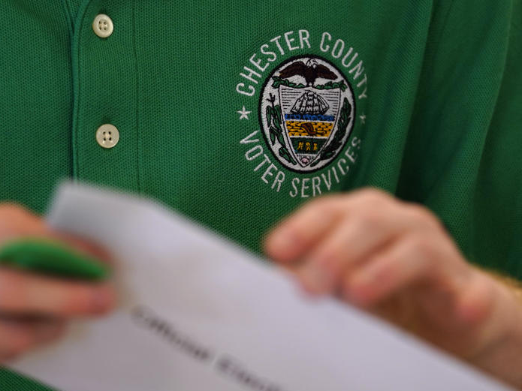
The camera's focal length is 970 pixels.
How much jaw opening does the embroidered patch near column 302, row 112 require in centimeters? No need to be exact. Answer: 6
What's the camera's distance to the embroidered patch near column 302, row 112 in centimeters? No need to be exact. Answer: 46
